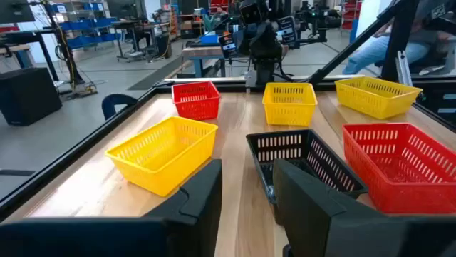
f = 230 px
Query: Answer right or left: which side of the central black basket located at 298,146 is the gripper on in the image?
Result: left
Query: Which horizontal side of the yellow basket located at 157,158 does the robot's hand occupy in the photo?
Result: right
